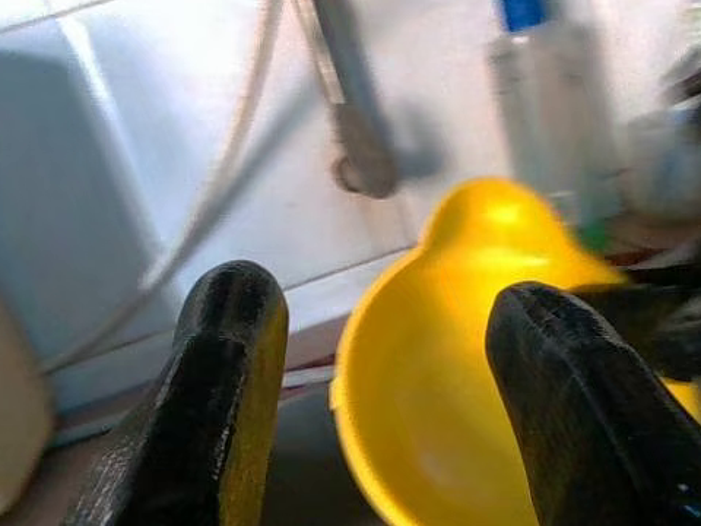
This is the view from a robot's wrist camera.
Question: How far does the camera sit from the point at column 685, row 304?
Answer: Maybe 0.166 metres.

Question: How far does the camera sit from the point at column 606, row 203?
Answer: Maybe 0.508 metres.

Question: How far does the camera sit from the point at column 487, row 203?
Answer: Maybe 0.225 metres.

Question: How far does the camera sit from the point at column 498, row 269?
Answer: Maybe 0.224 metres.

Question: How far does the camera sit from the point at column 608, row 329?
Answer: Maybe 0.082 metres.

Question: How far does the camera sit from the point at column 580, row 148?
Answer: Maybe 0.434 metres.

